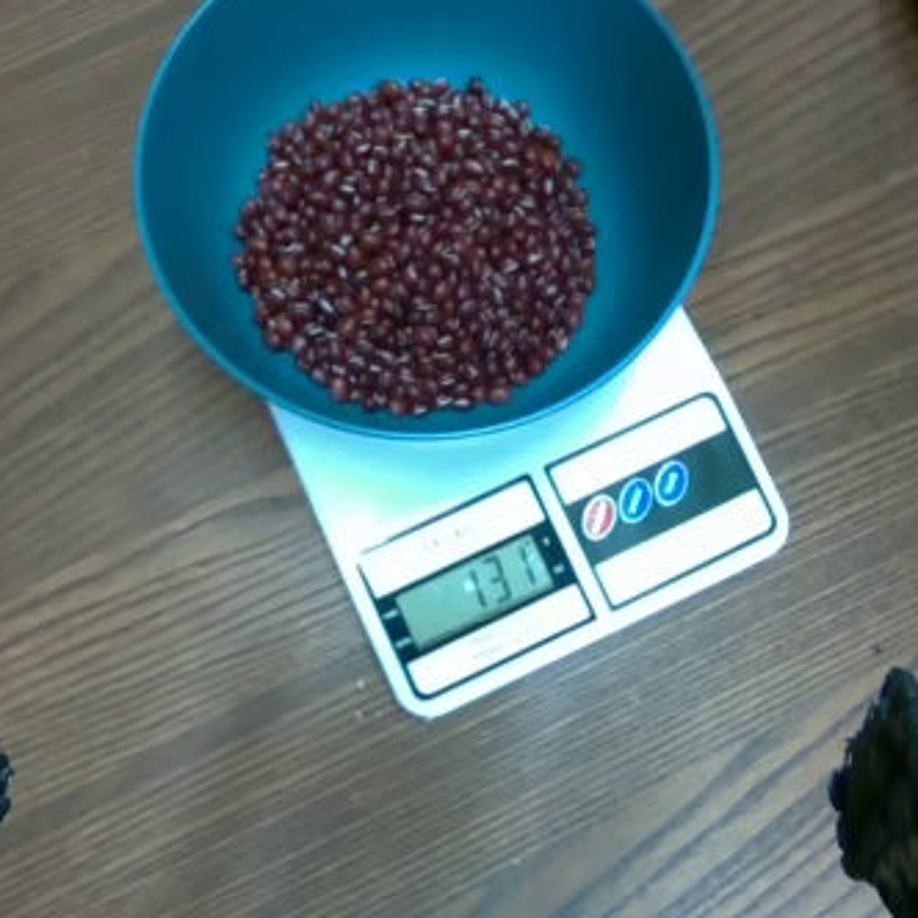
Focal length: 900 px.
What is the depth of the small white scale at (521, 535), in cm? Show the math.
Real span ≈ 15.2 cm
Edges: (342, 569), (731, 402)
Span in pixels = √((731 − 342)² + (569 − 402)²) = 423 px
Depth = focal length × real span ÷ span in pixels = 900 × 15.2 ÷ 423 = 32.3 cm
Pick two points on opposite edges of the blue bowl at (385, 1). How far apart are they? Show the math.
Real span ≈ 16.8 cm
Edges: (136, 179), (717, 179)
Span in pixels = 717 − 136 = 581 px
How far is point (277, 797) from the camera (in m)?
0.314
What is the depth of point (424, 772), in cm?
31.6
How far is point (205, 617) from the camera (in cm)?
32.9
